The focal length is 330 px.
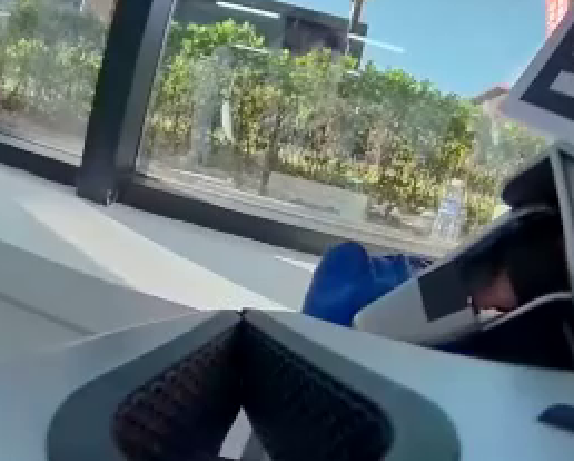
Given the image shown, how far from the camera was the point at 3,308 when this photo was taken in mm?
431

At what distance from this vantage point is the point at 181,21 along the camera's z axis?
645mm

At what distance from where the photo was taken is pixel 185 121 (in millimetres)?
725

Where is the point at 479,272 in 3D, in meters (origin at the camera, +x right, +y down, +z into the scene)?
(0.071, 0.018, 0.121)

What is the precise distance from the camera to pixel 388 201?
836 mm

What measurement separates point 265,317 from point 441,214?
2.823 ft

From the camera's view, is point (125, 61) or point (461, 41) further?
point (461, 41)

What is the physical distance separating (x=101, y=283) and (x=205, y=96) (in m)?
0.486

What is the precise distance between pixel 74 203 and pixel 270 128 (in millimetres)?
457

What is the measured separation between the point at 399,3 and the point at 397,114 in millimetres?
272

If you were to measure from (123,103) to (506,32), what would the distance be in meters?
0.958

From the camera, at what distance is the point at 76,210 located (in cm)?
56.6

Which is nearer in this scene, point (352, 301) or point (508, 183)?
point (508, 183)

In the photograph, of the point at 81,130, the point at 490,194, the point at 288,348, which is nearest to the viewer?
the point at 288,348

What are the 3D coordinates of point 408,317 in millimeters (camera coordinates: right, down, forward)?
(50, 37, 140)

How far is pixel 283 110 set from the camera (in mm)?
739

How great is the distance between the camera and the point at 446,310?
4.96 inches

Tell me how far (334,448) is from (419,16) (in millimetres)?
884

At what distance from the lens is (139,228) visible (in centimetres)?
59.2

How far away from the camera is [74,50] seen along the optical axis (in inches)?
25.23

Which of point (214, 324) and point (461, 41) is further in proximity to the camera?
point (461, 41)

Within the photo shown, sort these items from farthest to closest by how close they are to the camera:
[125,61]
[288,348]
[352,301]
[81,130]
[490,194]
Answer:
[490,194] → [81,130] → [125,61] → [352,301] → [288,348]

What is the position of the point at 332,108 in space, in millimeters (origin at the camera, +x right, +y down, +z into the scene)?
(111, -280, 748)
